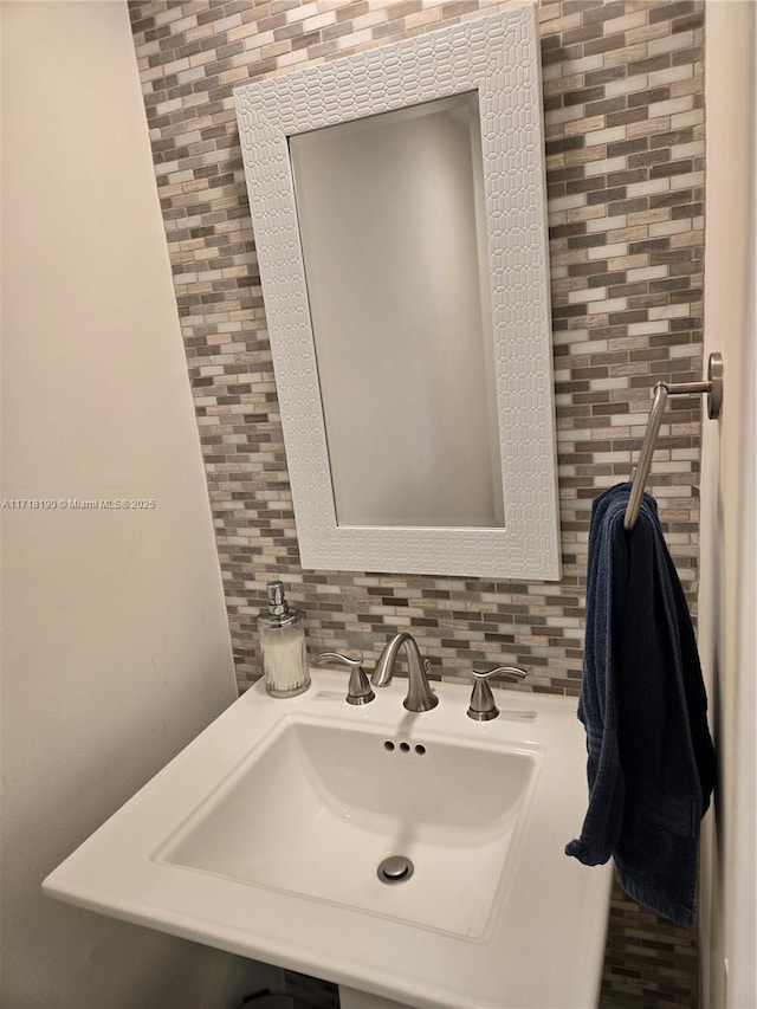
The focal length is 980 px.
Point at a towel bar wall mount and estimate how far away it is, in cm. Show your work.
Pixel: (657, 421)
Edge pixels: (623, 528), (716, 353)
Size in pixels = √((716 - 623)² + (528 - 353)²) = 198 px
Real size ≈ 17.1 cm
Distance from the camera = focal length · real size / size in pixels = 980 · 17.1 / 198 = 84.6 cm
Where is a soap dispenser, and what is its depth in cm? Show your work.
Pixel: (283, 645)
Edge pixels: (276, 581), (289, 696)
Size in pixels = √((289 - 276)² + (696 - 581)²) = 116 px
Real size ≈ 16.0 cm
Distance from the camera = focal length · real size / size in pixels = 980 · 16.0 / 116 = 135.2 cm
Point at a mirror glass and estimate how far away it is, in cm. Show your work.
Pixel: (403, 312)
Edge pixels: (386, 114), (421, 525)
Size in pixels = √((421 - 386)² + (525 - 114)²) = 412 px
Real size ≈ 51.8 cm
Distance from the camera = focal length · real size / size in pixels = 980 · 51.8 / 412 = 123.2 cm
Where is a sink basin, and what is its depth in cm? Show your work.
Pixel: (367, 820)
Edge pixels: (193, 816), (516, 827)
Size in pixels = √((516 - 193)² + (827 - 816)²) = 323 px
Real size ≈ 40.2 cm
Distance from the camera = focal length · real size / size in pixels = 980 · 40.2 / 323 = 122.0 cm
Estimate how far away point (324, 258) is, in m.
1.243
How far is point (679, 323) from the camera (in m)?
1.098
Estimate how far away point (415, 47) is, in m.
1.126
